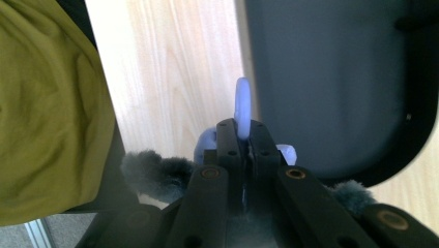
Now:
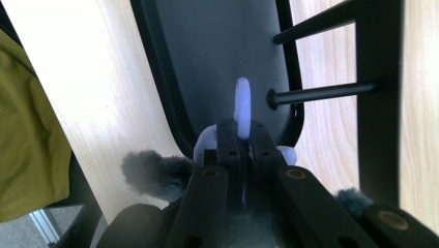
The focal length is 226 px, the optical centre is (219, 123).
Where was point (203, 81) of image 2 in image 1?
[301, 66]
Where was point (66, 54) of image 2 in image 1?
[138, 20]
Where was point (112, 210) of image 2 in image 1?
hidden
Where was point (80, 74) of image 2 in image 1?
[150, 47]
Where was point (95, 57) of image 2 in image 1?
[173, 27]
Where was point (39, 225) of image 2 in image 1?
[32, 233]
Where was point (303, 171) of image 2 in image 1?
on the gripper
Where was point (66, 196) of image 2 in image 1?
[92, 200]
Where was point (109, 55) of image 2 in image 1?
[191, 26]
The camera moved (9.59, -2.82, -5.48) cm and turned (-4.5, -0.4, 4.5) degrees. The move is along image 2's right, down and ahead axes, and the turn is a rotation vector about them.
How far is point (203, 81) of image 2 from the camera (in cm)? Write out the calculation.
In image 1: (301, 66)
Lens distortion: small
With the camera's turn undone = (301, 66) rotated by (4.5, 0.4, -4.5) degrees = (299, 40)
Shift in x = 299 - 203 = 96 px
Pixels from centre = 299 - 219 = 80 px
Depth = (focal length * move right - pixels from centre * move ahead) / shift = (226 * 9.59 - 80 * (-5.48)) / 96 = (2167.34 - (-438.4)) / 96 = 2605.74 / 96 = 27.1 cm
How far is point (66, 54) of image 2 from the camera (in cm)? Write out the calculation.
In image 1: (138, 20)
Lens distortion: small
With the camera's turn undone = (138, 20) rotated by (4.5, 0.4, -4.5) degrees = (128, 5)
Shift in x = 128 - 66 = 62 px
Pixels from centre = 128 - 219 = -91 px
Depth = (focal length * move right - pixels from centre * move ahead) / shift = (226 * 9.59 - (-91) * (-5.48)) / 62 = (2167.34 - 498.68) / 62 = 1668.66 / 62 = 26.9 cm
